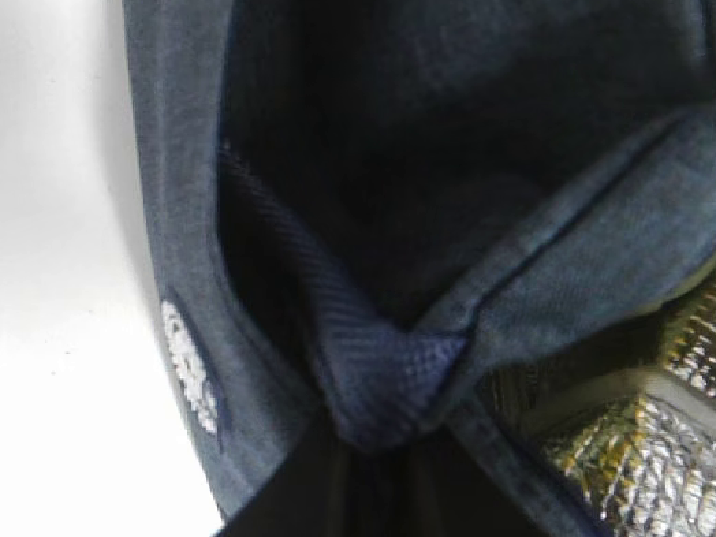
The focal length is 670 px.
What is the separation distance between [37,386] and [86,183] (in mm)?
67

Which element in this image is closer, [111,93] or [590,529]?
[590,529]

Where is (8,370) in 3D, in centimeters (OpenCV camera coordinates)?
(-11.0, 3.2, 21.5)

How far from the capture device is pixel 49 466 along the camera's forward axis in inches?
8.58

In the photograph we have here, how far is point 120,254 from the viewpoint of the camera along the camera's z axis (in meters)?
0.227

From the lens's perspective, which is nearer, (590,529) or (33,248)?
(590,529)

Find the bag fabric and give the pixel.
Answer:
[472,103]

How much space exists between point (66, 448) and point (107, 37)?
0.136m

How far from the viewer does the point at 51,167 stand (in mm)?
220

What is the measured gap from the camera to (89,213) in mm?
224

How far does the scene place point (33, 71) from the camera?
21.9 centimetres

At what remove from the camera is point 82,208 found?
0.223 metres

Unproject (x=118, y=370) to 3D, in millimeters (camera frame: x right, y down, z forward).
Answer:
(-79, 34, 226)

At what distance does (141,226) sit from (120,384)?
0.053 metres

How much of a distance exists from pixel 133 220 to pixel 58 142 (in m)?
0.034

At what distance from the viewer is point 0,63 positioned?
21.6cm

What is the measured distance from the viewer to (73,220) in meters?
0.222
